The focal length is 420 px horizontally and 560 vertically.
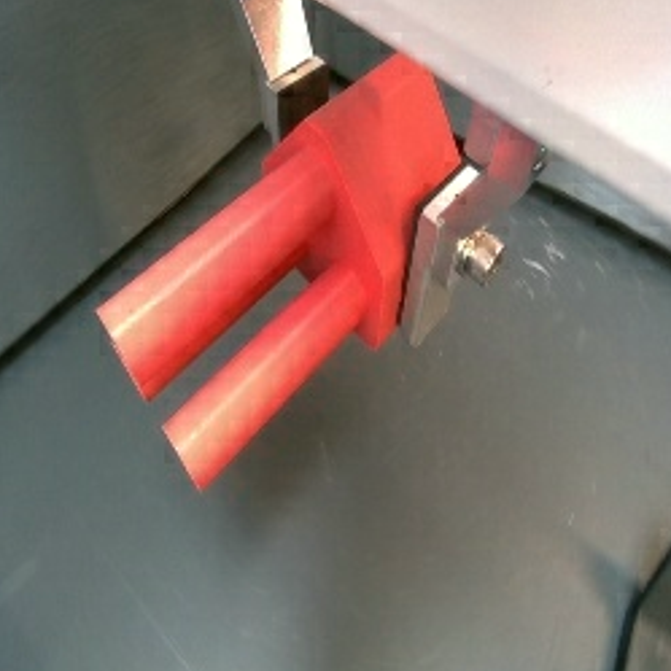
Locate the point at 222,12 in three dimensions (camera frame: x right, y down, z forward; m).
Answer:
(-0.068, -0.145, 0.249)

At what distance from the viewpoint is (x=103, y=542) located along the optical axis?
156 millimetres

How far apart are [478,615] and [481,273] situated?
0.093m

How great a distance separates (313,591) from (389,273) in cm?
9.0

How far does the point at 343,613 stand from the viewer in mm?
148

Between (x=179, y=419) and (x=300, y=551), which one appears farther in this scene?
(x=300, y=551)

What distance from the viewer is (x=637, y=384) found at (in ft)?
0.640

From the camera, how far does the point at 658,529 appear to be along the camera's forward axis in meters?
0.165

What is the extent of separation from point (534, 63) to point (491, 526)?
0.136 meters

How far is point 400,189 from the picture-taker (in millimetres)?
127

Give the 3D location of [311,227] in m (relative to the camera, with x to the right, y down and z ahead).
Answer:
(-0.007, -0.023, 0.123)

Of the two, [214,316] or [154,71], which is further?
[154,71]

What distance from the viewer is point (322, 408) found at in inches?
7.28

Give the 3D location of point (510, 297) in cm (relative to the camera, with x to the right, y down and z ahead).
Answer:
(9.0, -1.5, 21.7)

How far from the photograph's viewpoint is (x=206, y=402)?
110mm

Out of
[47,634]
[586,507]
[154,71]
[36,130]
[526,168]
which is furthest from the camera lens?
[154,71]

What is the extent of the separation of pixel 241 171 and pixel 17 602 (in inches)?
7.56

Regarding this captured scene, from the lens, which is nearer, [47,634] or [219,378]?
[219,378]

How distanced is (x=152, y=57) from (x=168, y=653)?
0.214 meters

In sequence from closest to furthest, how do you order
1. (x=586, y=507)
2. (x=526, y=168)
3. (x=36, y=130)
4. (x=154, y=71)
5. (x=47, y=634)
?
(x=526, y=168) < (x=47, y=634) < (x=586, y=507) < (x=36, y=130) < (x=154, y=71)

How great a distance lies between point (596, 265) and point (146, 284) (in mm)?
228

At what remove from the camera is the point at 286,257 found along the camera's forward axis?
0.123m

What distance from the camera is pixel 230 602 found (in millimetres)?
149
